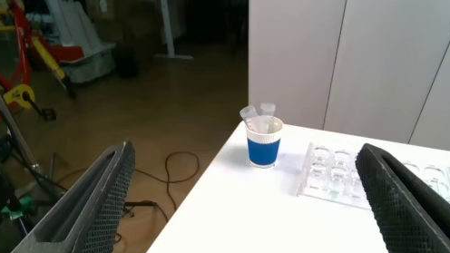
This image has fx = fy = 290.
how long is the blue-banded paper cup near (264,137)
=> About 10.6 cm, I think.
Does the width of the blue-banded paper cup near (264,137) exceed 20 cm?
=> no
